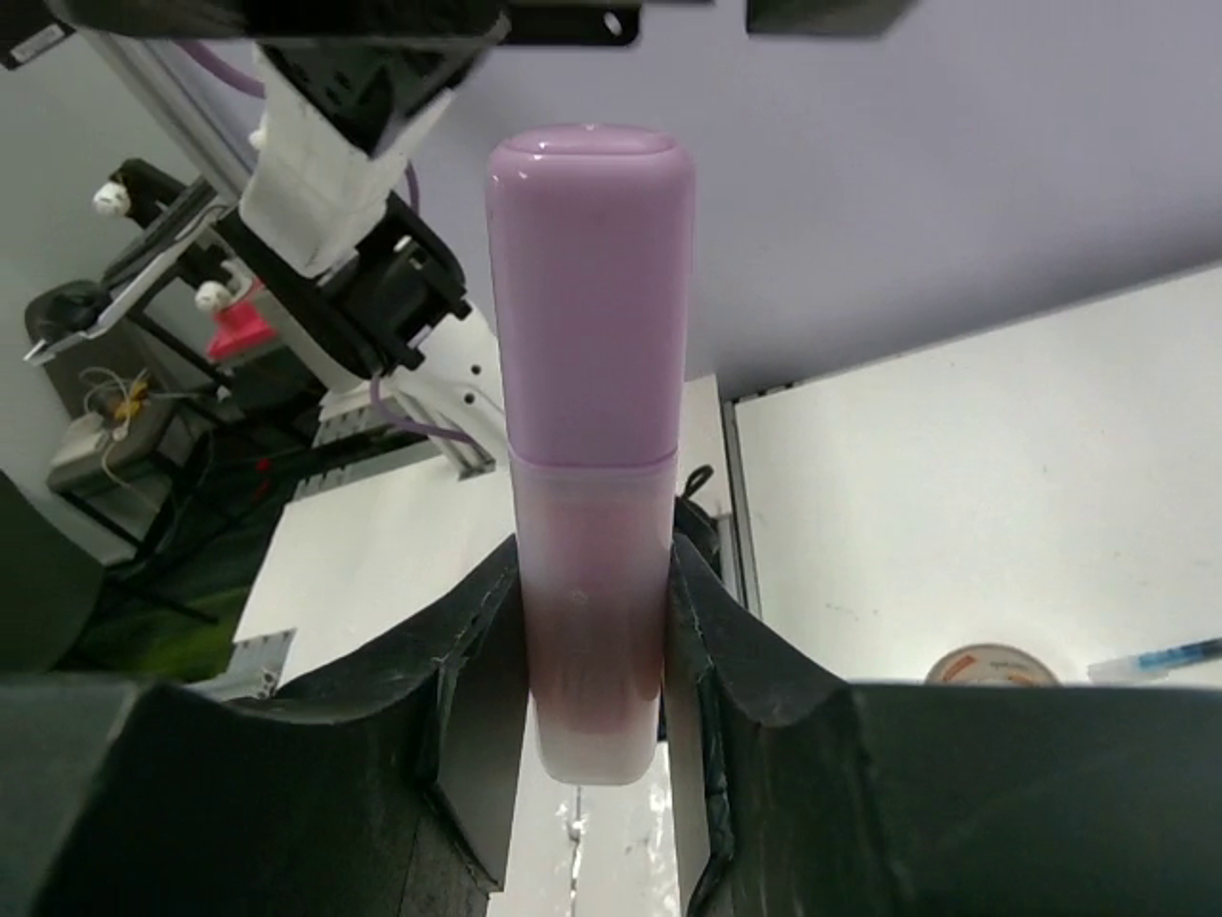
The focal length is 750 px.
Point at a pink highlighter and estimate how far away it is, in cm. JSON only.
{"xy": [592, 201], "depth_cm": 8.2}
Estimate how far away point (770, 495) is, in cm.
70.1
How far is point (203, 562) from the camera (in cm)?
241.4
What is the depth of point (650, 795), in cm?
55.6
